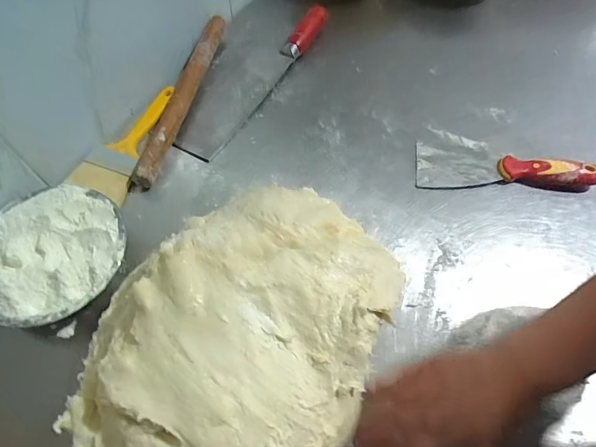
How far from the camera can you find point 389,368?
1.190ft

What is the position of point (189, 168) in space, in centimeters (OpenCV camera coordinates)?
(-13.5, -6.8, 48.6)

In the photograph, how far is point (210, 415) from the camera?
256 mm

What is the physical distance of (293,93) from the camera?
0.546 meters

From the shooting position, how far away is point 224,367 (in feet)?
0.880

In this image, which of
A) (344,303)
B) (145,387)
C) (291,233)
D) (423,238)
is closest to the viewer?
(145,387)

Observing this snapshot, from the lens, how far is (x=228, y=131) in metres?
0.514

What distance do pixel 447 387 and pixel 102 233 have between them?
1.169 feet

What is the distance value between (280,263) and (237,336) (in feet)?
0.216

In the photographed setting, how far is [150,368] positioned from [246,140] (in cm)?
31.4

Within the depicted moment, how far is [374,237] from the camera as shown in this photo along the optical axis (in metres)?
0.442

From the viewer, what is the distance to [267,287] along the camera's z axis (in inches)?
11.89

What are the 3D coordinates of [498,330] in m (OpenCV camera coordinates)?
(0.192, 0.102, 0.383)

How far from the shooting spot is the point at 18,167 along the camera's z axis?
415mm

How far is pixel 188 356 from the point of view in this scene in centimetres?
27.1

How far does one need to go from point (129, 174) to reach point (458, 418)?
0.429 m

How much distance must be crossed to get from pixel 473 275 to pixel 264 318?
0.240 m

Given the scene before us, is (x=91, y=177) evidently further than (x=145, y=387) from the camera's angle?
Yes

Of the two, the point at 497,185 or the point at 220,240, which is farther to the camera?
the point at 497,185

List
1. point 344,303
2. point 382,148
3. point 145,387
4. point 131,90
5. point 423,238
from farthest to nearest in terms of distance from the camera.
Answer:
point 131,90, point 382,148, point 423,238, point 344,303, point 145,387

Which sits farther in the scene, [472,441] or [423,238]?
[423,238]

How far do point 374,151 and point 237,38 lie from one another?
0.277 m

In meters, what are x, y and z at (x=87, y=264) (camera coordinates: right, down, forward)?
(-0.209, 0.041, 0.383)
